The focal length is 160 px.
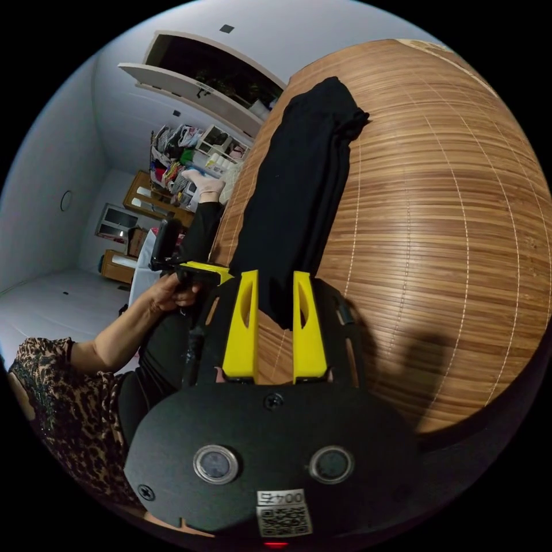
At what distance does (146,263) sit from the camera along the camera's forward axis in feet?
2.972

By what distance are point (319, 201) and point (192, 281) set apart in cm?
27.5

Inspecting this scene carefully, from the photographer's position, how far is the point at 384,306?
0.414 ft

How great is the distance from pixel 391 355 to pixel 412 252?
0.309 ft

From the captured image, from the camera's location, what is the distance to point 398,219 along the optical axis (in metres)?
0.127

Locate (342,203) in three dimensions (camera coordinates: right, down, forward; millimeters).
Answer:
(81, -96, 177)

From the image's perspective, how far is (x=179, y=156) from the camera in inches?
62.00

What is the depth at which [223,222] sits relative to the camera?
16.83 inches

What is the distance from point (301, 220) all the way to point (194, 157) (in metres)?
2.449

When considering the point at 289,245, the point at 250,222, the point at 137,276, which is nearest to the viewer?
the point at 289,245

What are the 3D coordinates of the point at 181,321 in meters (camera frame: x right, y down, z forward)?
(-0.235, 0.101, 0.348)

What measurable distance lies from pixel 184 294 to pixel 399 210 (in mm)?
374

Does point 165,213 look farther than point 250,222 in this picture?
Yes

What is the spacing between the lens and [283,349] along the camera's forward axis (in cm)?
19.8

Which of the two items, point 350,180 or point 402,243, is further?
point 350,180

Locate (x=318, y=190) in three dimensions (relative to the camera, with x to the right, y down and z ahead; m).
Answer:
(0.052, -0.115, 0.184)

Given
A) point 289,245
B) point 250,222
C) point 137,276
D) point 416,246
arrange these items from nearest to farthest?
point 416,246
point 289,245
point 250,222
point 137,276

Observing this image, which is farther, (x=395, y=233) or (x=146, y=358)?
(x=146, y=358)

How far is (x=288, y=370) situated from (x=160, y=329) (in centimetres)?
33.7

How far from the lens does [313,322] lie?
80mm

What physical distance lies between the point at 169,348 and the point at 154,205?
422.3cm

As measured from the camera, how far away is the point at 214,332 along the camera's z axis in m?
0.074

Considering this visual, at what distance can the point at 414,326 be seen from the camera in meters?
0.103
